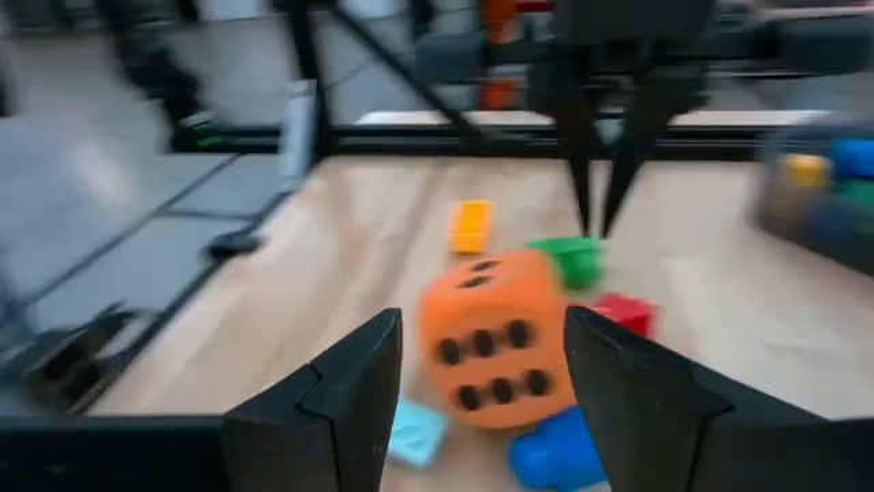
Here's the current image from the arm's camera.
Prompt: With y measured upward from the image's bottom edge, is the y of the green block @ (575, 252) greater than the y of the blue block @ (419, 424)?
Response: Yes.

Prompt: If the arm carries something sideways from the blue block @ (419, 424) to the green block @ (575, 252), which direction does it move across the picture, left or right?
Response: Right.

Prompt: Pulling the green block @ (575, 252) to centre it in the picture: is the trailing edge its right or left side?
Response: Right.

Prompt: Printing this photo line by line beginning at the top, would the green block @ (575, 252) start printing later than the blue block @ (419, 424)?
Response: No.

